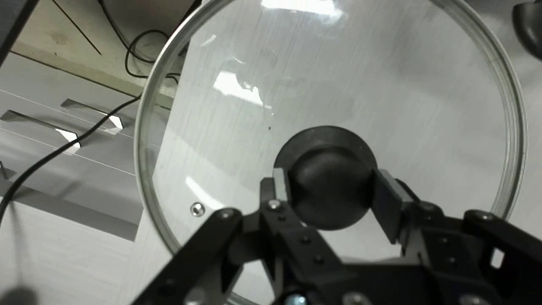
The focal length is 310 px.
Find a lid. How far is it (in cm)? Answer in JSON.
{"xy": [388, 69], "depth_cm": 35.9}
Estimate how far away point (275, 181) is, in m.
0.15
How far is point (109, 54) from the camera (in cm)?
128.0
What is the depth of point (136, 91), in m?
1.31
